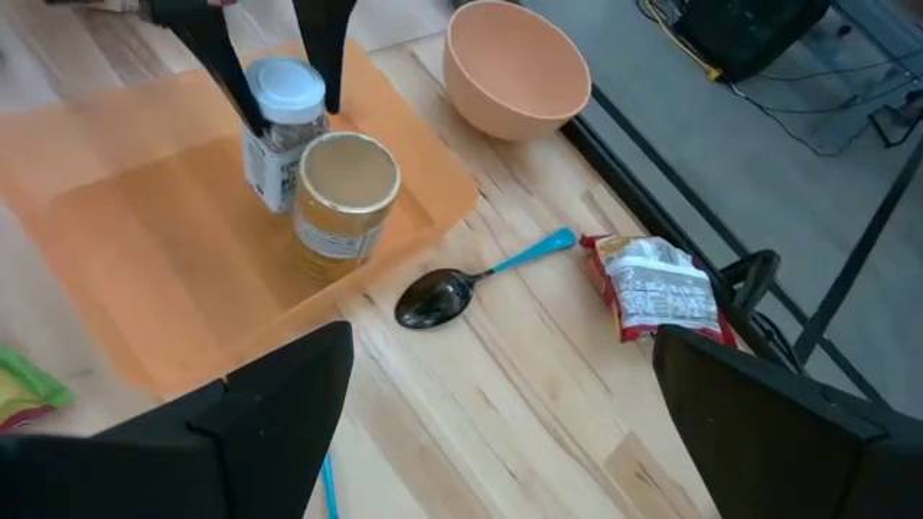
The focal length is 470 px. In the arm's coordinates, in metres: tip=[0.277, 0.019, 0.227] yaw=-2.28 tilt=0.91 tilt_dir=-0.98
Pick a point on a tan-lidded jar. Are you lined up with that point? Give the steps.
Tan-lidded jar: at (343, 191)
Going straight down, the gripper lands at: (357, 457)
Offset right in the picture ≈ -0.038 m
Offset up in the picture ≈ 0.128 m
Picture right, in the arm's axes = (cos(yaw), sin(yaw)) = (cos(-2.28), sin(-2.28)) = (-0.651, -0.759)
Picture up, in the arm's axes = (-sin(yaw), cos(yaw)) = (0.759, -0.651)
Move = offset right × picture right + offset up × picture up = -0.038 × (-0.651, -0.759) + 0.128 × (0.759, -0.651) = (0.122, -0.054) m
New position = tip + move = (0.277, 0.019) + (0.122, -0.054) = (0.399, -0.035) m
Length of the move = √(0.122² + (-0.054)²) = 0.133 m
Lined up (within 0.02 m)? 0.133 ≥ 0.02, so no
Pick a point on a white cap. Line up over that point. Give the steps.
White cap: at (284, 90)
Going straight down, the gripper lands at: (357, 457)
Offset right in the picture ≈ -0.079 m
Offset up in the picture ≈ 0.180 m
Picture right, in the arm's axes = (cos(yaw), sin(yaw)) = (cos(-2.28), sin(-2.28)) = (-0.651, -0.759)
Picture up, in the arm's axes = (-sin(yaw), cos(yaw)) = (0.759, -0.651)
Move = offset right × picture right + offset up × picture up = -0.079 × (-0.651, -0.759) + 0.180 × (0.759, -0.651) = (0.188, -0.057) m
New position = tip + move = (0.277, 0.019) + (0.188, -0.057) = (0.465, -0.038) m
Length of the move = √(0.188² + (-0.057)²) = 0.196 m
Lined up before moving (within 0.02 m)? 0.196 ≥ 0.02, so no
